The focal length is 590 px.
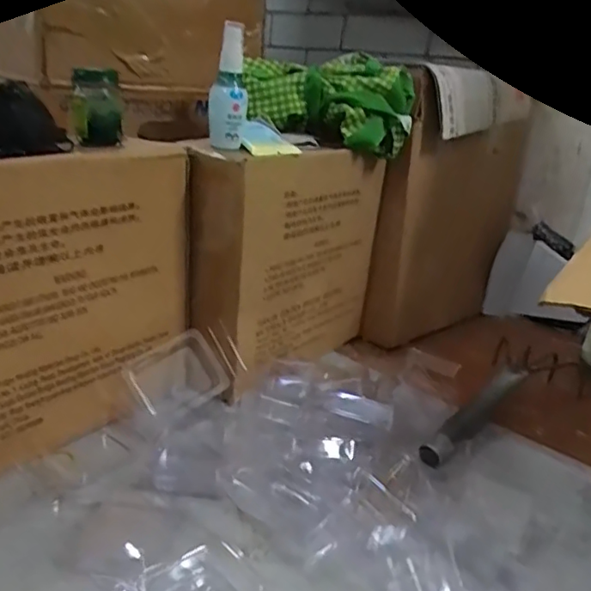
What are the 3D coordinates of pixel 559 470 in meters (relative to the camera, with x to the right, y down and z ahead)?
(0.269, 0.178, 0.598)

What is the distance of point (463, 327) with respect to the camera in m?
0.98

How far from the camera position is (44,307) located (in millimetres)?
510

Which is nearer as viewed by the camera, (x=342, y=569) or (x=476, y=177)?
(x=342, y=569)

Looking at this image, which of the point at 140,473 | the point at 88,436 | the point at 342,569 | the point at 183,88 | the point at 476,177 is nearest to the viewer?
the point at 342,569

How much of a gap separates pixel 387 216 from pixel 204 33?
1.247ft

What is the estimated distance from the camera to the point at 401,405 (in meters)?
0.63

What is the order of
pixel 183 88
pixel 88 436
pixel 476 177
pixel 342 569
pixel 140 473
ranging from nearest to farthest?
1. pixel 342 569
2. pixel 140 473
3. pixel 88 436
4. pixel 183 88
5. pixel 476 177

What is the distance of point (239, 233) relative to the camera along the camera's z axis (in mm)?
587

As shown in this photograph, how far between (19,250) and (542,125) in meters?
0.87

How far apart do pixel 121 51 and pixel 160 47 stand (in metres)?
0.07

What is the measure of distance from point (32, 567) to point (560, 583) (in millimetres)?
400

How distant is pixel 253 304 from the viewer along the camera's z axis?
2.115 feet

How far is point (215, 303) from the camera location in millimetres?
641

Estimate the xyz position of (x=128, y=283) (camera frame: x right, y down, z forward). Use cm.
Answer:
(-16.7, -1.2, 58.6)

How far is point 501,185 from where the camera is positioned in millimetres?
973

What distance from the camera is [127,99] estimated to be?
74.4 cm

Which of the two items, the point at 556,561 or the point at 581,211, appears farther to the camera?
the point at 581,211

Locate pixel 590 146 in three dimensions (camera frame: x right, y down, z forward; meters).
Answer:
(0.492, -0.249, 0.982)

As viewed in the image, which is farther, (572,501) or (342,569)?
(572,501)

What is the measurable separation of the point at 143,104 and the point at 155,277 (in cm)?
28.6

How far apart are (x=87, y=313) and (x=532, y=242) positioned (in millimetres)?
726

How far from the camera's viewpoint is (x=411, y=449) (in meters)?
0.61
